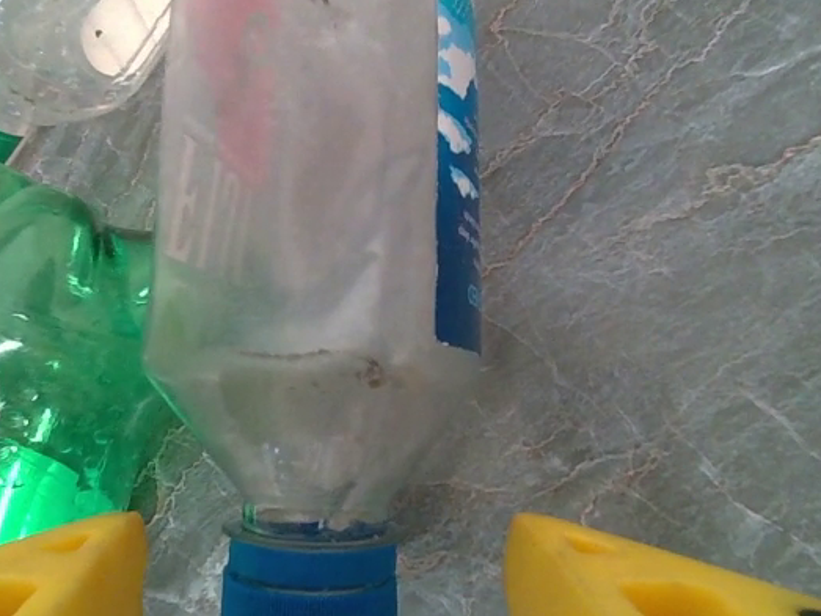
**What's the horizontal offset of the green bottle from the tool tip in this view?**
left: 5.8 centimeters

**What's the horizontal offset of the blue cap at <310, 608> from the tool tip in this view?**
left: 0.3 centimeters

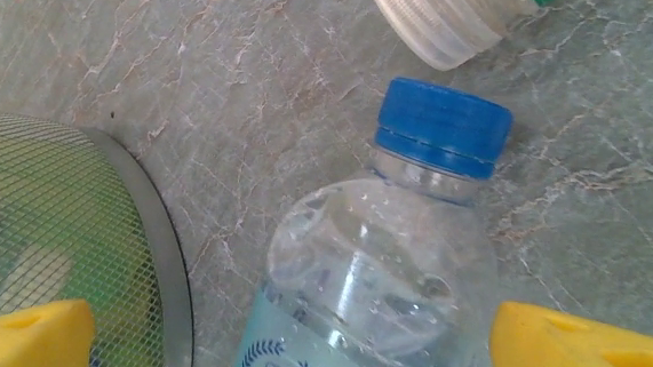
**What's the horizontal offset of the blue cap from the tool tip in this view?**
right: 3.7 centimeters

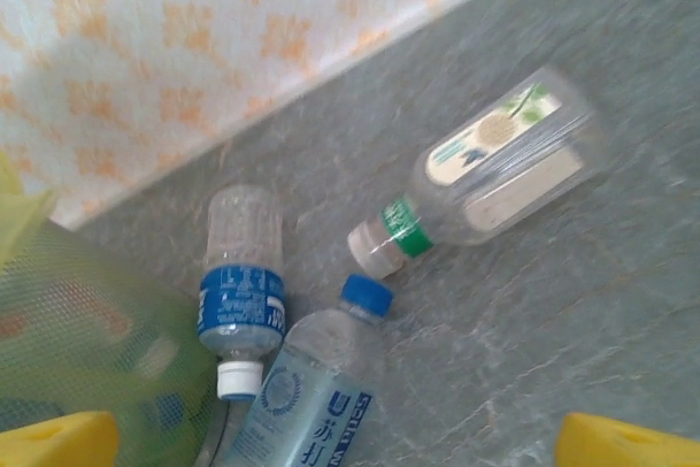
**What's the horizontal offset of the blue cap at <367, 292> from the tool tip in this view?**
right: 1.8 centimeters

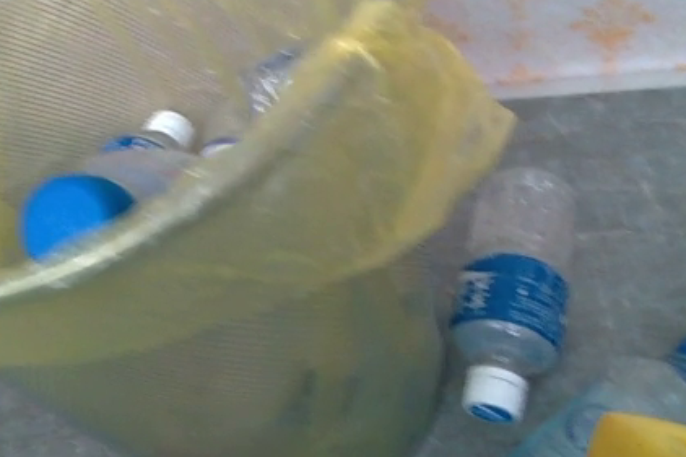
**What's the horizontal offset of the blue cap at <72, 205> from the tool tip in this view?**
left: 5.4 centimeters

